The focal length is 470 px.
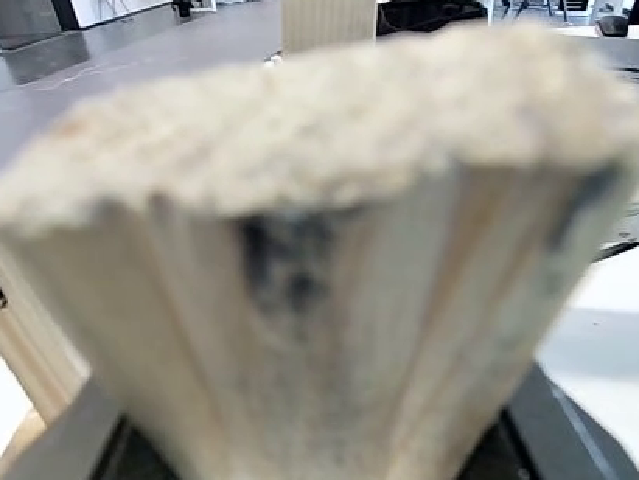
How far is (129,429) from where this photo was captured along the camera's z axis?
2.23 inches

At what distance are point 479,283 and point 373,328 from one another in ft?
0.039

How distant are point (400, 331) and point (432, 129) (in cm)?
2.1

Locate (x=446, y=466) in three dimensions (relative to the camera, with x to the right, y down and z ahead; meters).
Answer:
(0.018, 0.032, 0.064)

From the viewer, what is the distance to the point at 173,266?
4.7cm

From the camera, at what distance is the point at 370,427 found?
0.191 feet

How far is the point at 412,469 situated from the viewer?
0.210 feet

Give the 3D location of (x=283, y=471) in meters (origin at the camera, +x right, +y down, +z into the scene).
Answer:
(-0.005, 0.033, 0.063)

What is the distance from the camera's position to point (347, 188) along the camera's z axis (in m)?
0.043

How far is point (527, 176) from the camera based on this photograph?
0.140 ft

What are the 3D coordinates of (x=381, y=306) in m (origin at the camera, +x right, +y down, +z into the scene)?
(0.007, 0.007, 0.050)

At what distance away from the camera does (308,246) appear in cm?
4.5

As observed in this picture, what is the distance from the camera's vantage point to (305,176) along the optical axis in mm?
44

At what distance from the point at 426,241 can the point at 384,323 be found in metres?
0.011

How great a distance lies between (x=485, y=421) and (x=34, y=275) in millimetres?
57

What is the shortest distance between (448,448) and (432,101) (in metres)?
0.044

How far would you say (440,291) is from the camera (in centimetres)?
4.9
